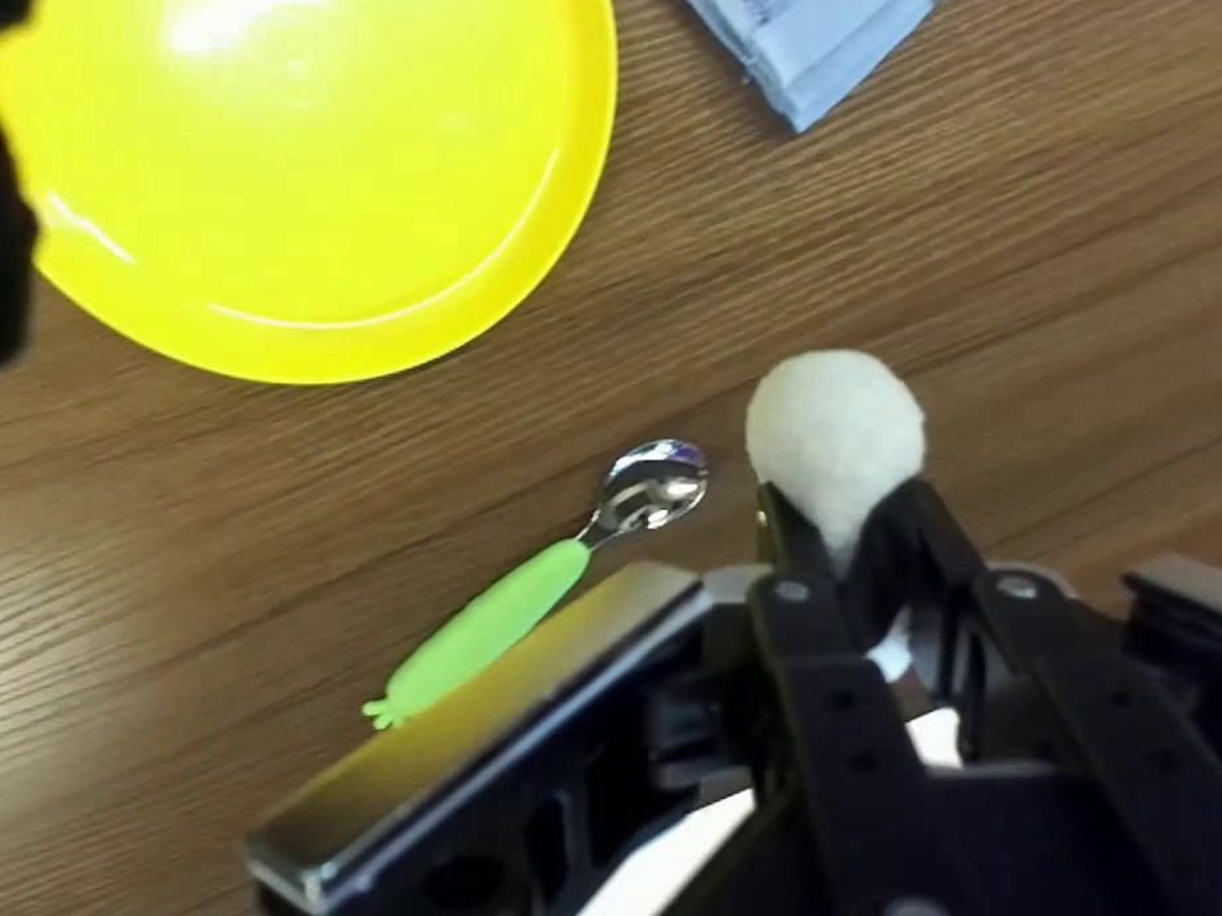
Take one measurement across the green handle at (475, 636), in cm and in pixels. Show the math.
True span ~ 10.4 cm
Edges: (373, 718), (587, 547)
Apparent span = sqrt((587 - 373)**2 + (718 - 547)**2) = 274 px
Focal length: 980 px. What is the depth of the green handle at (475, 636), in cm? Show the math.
Depth = focal length * true span / apparent span = 980 * 10.4 / 274 = 37.2 cm
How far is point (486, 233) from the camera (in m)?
0.308
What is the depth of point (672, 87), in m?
0.314
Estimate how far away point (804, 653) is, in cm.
11.2
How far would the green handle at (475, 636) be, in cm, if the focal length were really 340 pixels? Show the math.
Depth = focal length * true span / apparent span = 340 * 10.4 / 274 = 12.9 cm
